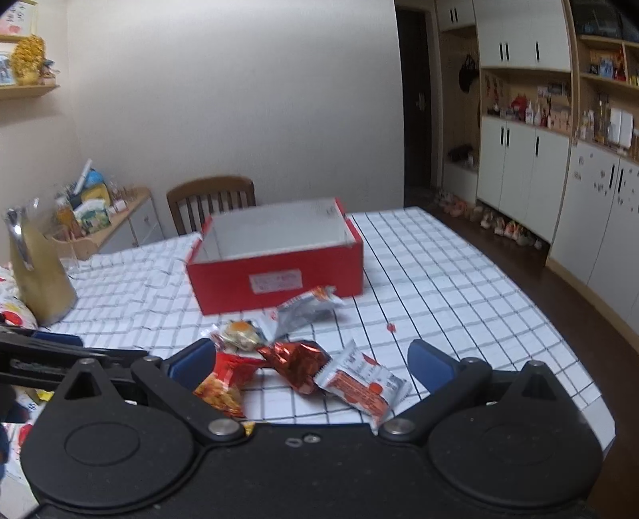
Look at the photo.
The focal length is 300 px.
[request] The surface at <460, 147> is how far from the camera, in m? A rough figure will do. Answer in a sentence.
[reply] The surface at <460, 147> appears at a camera distance of 2.69 meters.
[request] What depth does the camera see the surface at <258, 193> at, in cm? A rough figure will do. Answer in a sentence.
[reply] The camera sees the surface at <258, 193> at a depth of 137 centimeters.
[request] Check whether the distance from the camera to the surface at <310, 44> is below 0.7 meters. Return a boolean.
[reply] false
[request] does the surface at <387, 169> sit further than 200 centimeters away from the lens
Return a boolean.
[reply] false
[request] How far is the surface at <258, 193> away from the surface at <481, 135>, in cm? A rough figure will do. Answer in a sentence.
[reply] distance from the surface at <258, 193> to the surface at <481, 135> is roughly 207 centimeters
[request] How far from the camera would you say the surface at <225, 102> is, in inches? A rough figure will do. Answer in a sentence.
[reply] The estimated depth of the surface at <225, 102> from the camera is 44 inches.
